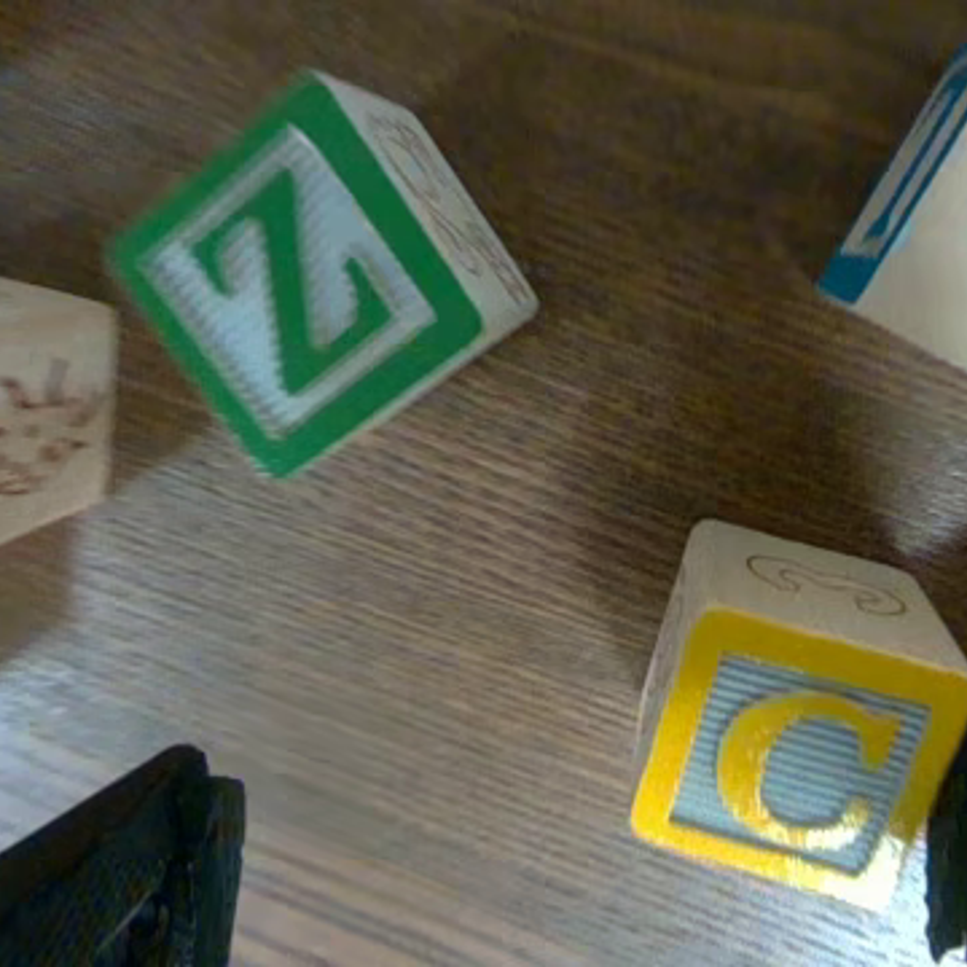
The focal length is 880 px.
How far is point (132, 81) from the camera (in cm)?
11.7
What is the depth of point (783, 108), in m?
0.104
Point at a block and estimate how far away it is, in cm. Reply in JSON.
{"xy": [320, 278], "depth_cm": 8.7}
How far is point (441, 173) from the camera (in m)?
0.105
